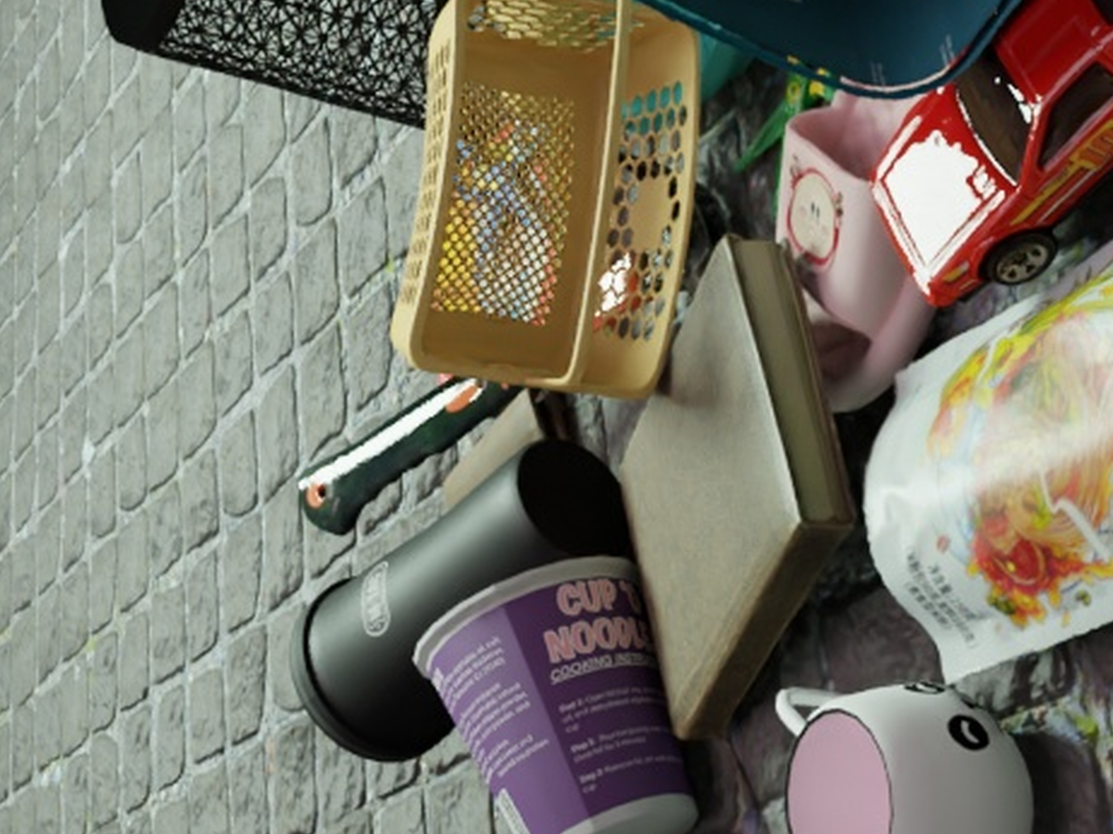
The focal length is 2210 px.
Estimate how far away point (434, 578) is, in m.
1.119
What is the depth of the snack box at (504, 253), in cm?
125.2
